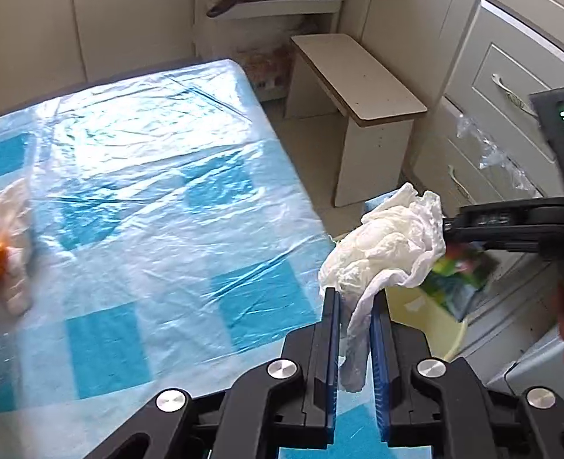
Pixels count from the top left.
> Check: the worktop at <176, 188> nearer than 0.7 m to camera?
yes
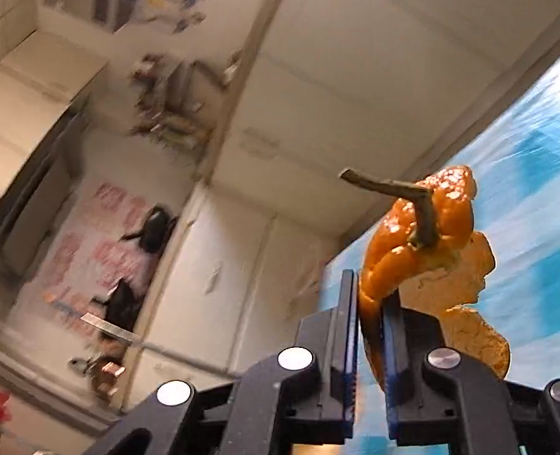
> Check: the point at <249, 340> nearer than 0.9 m to camera?
no
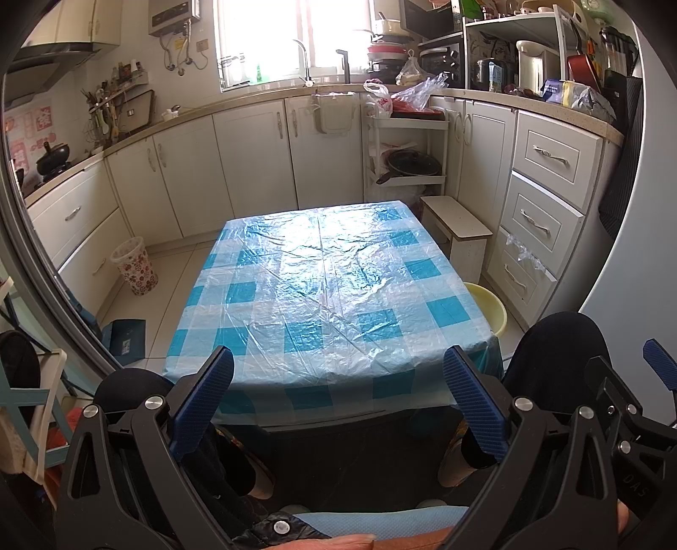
> Check: the checked table at <326, 296> nearer than 0.25 m to camera?
no
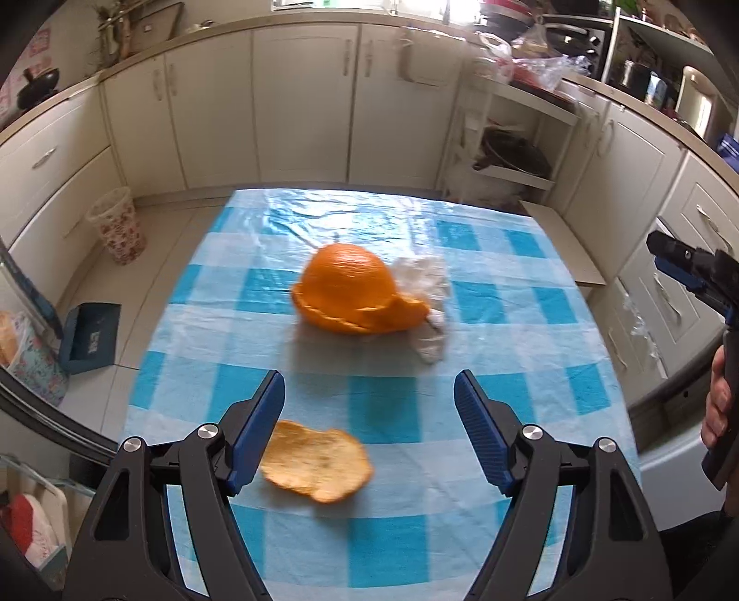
> Check: the point at <391, 71> nearer than 0.4 m to camera?
no
